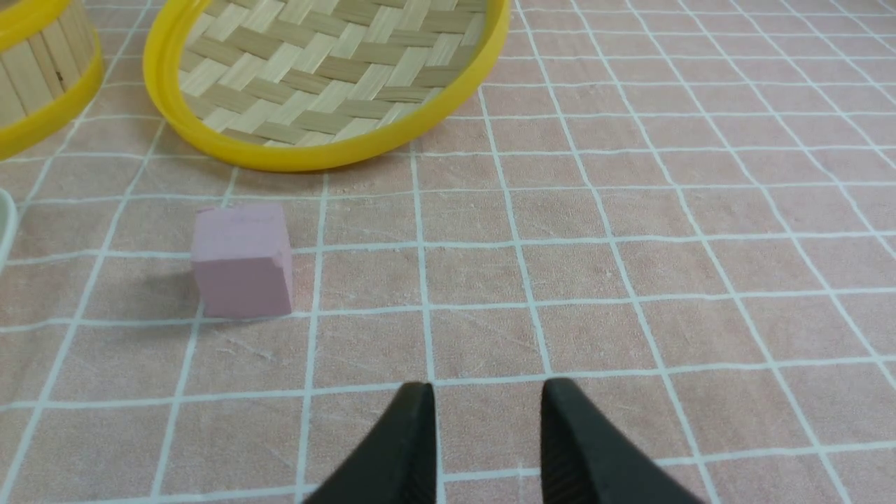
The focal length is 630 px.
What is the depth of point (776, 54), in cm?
46.6
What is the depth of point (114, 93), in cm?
38.9
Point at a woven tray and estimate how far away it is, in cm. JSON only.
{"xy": [306, 72], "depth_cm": 39.0}
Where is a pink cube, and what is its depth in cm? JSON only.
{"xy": [241, 254], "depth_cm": 24.8}
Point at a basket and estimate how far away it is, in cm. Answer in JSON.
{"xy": [51, 54], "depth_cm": 34.5}
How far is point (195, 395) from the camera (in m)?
0.24
